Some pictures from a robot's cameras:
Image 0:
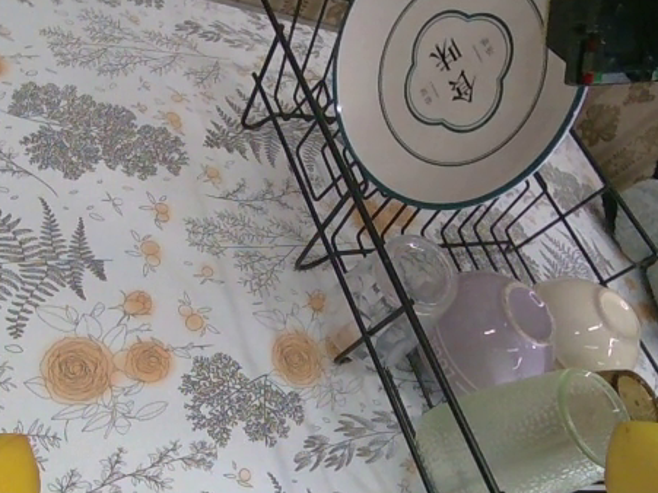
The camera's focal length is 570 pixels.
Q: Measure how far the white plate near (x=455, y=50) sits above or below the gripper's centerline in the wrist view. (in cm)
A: 2.3 centimeters up
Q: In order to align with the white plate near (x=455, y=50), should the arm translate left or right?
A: right
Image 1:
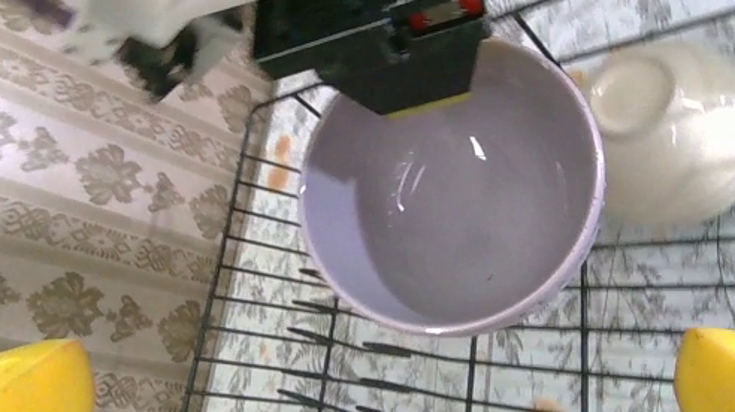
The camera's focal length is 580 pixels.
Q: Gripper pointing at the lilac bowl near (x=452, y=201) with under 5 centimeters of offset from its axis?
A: no
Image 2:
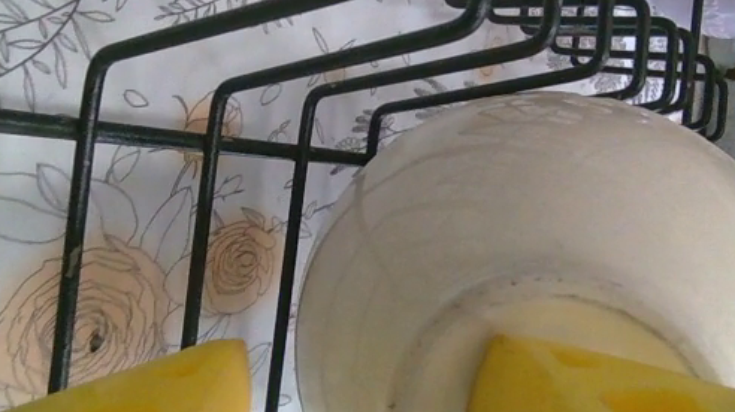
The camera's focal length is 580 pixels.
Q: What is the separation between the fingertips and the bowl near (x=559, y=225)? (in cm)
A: 3.6 centimeters
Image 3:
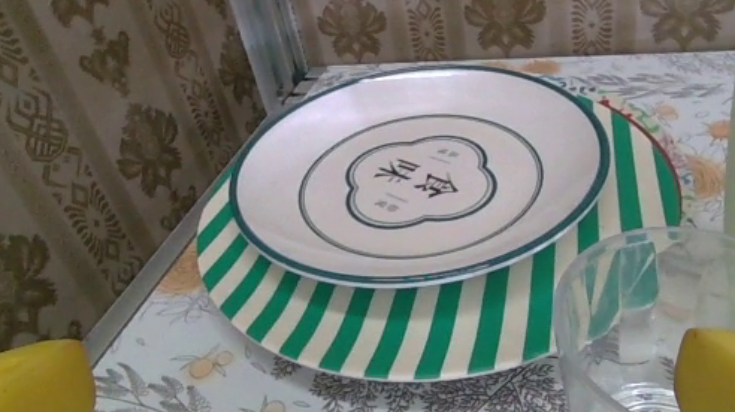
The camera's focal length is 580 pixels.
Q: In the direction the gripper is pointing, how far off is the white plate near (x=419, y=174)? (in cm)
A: 21.9 centimeters
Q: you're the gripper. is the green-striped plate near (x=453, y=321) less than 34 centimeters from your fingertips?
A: yes
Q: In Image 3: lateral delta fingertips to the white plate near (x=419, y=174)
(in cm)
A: 2.6 centimeters right
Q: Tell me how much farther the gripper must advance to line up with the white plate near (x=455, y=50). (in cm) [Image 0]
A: 35.1 centimeters
